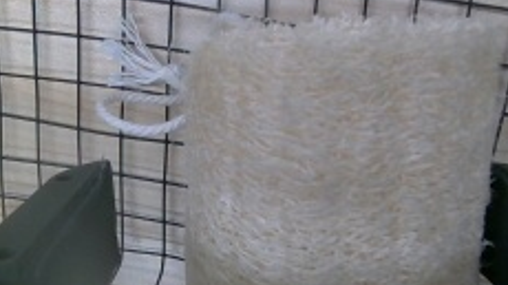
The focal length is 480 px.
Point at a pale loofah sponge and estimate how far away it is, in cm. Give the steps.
Pixel: (343, 107)
Endpoints: (187, 219), (483, 222)
Size in the image = sqrt((483 - 187)^2 + (222 - 219)^2) = 296 px
True size ≈ 4.4 cm
Distance = focal length * true size / size in the image = 480 * 4.4 / 296 = 7.1 cm
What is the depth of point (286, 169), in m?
0.073
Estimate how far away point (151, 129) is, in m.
0.138
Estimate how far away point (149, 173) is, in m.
0.144
